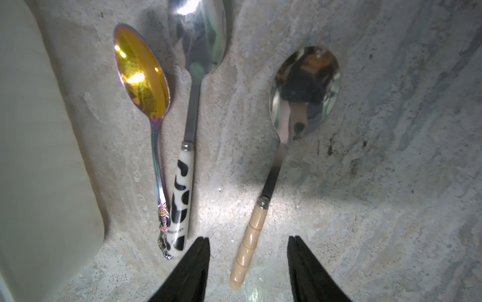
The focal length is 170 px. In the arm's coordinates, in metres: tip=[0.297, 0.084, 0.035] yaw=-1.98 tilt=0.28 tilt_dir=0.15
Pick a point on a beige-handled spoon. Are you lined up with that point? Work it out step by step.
Beige-handled spoon: pixel (254, 230)
Where the gripper would land: (249, 219)
Offset right in the image ≈ 0.004 m
Offset up in the image ≈ -0.007 m
Image right, in the arm's axes = (cos(yaw), sin(yaw)) = (cos(-1.98), sin(-1.98)) = (-0.398, -0.917)
Image up, in the arm's axes = (-sin(yaw), cos(yaw)) = (0.917, -0.398)
Move = offset right × image right + offset up × image up = 0.004 × (-0.398, -0.917) + (-0.007) × (0.917, -0.398) = (-0.008, -0.001) m
New position = tip + move = (0.297, 0.084) + (-0.008, -0.001) = (0.289, 0.083) m
Distance to move = √((-0.008)² + (-0.001)²) = 0.008 m
Lined up (within 0.02 m)? 0.008 < 0.02, so yes
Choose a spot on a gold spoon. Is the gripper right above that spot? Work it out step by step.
Gold spoon: pixel (141, 75)
Where the gripper would land: (249, 219)
Offset right in the image ≈ -0.065 m
Offset up in the image ≈ 0.086 m
Image right, in the arm's axes = (cos(yaw), sin(yaw)) = (cos(-1.98), sin(-1.98)) = (-0.398, -0.917)
Image up, in the arm's axes = (-sin(yaw), cos(yaw)) = (0.917, -0.398)
Move = offset right × image right + offset up × image up = -0.065 × (-0.398, -0.917) + 0.086 × (0.917, -0.398) = (0.105, 0.025) m
New position = tip + move = (0.297, 0.084) + (0.105, 0.025) = (0.402, 0.109) m
Distance to move = √(0.105² + 0.025²) = 0.108 m
Lined up (within 0.02 m)? 0.108 ≥ 0.02, so no
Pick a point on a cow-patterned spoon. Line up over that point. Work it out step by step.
Cow-patterned spoon: pixel (182, 183)
Where the gripper would land: (249, 219)
Offset right in the image ≈ -0.048 m
Offset up in the image ≈ 0.022 m
Image right, in the arm's axes = (cos(yaw), sin(yaw)) = (cos(-1.98), sin(-1.98)) = (-0.398, -0.917)
Image up, in the arm's axes = (-sin(yaw), cos(yaw)) = (0.917, -0.398)
Move = offset right × image right + offset up × image up = -0.048 × (-0.398, -0.917) + 0.022 × (0.917, -0.398) = (0.039, 0.035) m
New position = tip + move = (0.297, 0.084) + (0.039, 0.035) = (0.336, 0.119) m
Distance to move = √(0.039² + 0.035²) = 0.052 m
Lined up before moving (within 0.02 m)? 0.052 ≥ 0.02, so no
